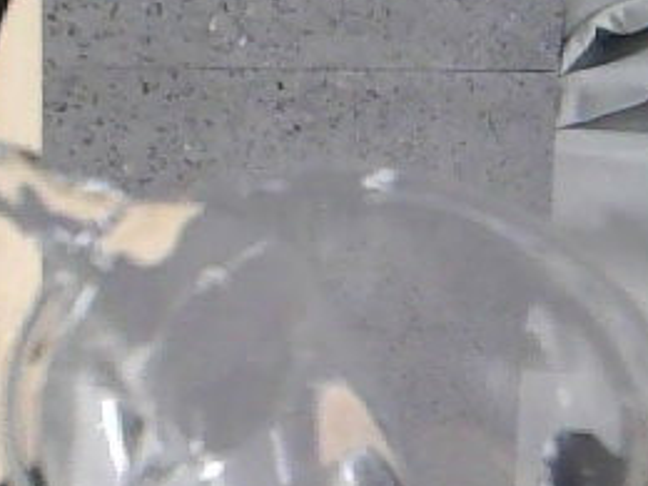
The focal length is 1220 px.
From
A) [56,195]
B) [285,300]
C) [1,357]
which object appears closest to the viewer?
[285,300]

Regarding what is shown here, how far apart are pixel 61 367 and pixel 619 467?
0.05m

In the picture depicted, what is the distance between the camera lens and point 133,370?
103 millimetres

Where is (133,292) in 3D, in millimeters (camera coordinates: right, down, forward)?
(-15, 4, 99)

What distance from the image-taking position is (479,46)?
50.9cm

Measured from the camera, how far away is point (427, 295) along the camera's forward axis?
116 mm

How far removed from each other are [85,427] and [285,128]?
312mm

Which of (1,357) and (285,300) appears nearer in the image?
(285,300)

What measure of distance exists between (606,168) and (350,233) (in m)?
0.47

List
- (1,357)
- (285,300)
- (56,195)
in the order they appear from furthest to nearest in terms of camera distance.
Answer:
(1,357) > (56,195) > (285,300)

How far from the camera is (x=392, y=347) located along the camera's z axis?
11.6 cm

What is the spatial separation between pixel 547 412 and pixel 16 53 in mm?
207

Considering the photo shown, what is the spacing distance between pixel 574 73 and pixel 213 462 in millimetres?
478

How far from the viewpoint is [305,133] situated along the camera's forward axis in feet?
1.37

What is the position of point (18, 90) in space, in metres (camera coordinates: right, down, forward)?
(-0.074, -0.037, 0.296)

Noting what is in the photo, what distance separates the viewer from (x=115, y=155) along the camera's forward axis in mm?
349

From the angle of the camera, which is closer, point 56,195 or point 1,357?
point 56,195

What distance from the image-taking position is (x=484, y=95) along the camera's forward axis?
1.691ft

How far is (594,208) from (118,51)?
29.5 cm

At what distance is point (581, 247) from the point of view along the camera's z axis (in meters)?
0.59

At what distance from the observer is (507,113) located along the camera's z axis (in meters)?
0.53

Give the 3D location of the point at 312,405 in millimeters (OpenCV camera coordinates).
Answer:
(-1, 15, 117)
